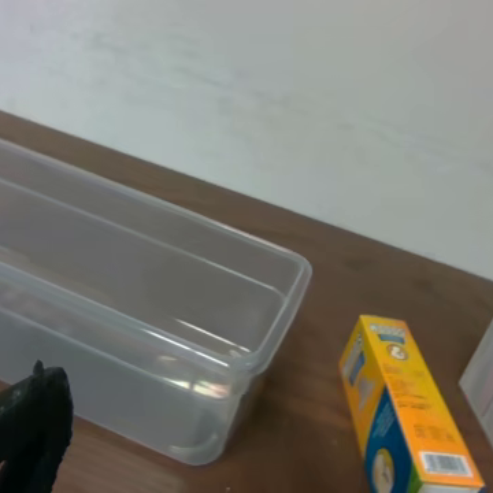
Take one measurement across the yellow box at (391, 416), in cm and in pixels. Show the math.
Real size ≈ 6.3 cm
Edge pixels: (357, 433), (439, 394)
Size in pixels = √((439 - 357)² + (433 - 394)²) = 91 px
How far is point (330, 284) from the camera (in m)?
0.49
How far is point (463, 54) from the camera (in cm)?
50.1
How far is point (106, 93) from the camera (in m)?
0.62
